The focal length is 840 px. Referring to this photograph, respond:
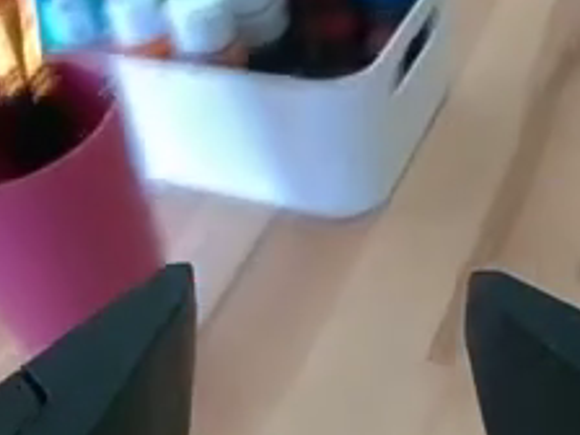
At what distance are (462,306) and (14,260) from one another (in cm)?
15.5

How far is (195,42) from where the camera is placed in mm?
342

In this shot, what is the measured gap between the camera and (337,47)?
1.196 feet

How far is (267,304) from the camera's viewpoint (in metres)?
0.33

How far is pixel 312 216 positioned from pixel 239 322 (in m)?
0.06

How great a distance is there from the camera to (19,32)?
26.4 centimetres

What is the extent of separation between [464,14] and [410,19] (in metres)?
0.07

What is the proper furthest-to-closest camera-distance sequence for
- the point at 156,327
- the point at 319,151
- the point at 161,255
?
the point at 319,151 → the point at 161,255 → the point at 156,327

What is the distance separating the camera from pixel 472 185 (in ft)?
1.12

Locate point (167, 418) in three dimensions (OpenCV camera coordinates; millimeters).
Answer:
(-13, 21, 89)

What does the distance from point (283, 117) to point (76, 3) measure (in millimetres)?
111

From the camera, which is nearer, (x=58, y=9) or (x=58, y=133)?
(x=58, y=133)

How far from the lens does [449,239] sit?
326mm

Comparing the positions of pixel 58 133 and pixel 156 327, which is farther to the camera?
pixel 58 133

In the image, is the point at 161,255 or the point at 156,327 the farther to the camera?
the point at 161,255

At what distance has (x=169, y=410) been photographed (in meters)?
0.09

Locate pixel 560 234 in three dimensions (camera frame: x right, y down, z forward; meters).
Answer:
(0.099, 0.006, 0.315)

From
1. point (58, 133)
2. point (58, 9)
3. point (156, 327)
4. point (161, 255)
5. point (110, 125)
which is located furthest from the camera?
point (58, 9)

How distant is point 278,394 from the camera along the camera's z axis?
0.979 ft

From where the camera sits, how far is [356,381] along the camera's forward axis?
29.4 centimetres

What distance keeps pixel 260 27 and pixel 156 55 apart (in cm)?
4.8

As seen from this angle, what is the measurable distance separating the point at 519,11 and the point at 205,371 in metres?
0.23

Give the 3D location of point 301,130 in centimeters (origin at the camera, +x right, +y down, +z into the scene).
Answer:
(0.4, -3.5, 33.5)
